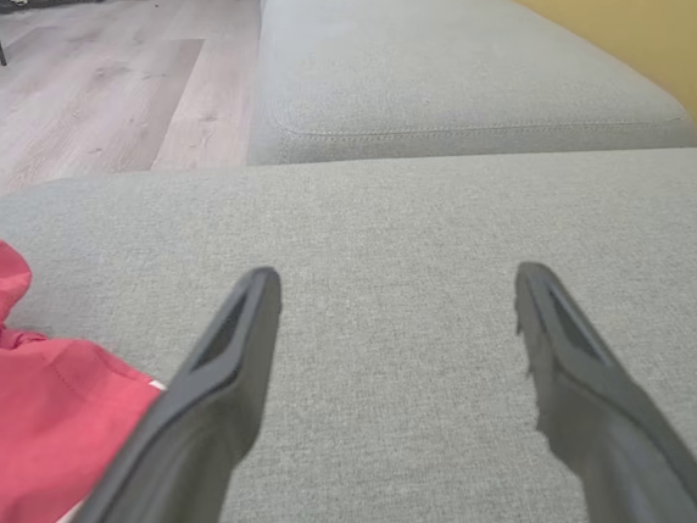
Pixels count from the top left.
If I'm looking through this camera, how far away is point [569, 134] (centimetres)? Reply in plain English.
In this image, the depth of point [569, 134] is roughly 68.3 centimeters.
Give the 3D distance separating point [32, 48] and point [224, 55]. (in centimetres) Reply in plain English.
The direct distance between point [32, 48] and point [224, 55] works out to 73.9 centimeters.
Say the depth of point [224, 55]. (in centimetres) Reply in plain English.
Measured from the camera, point [224, 55] is 218.6 centimeters away.
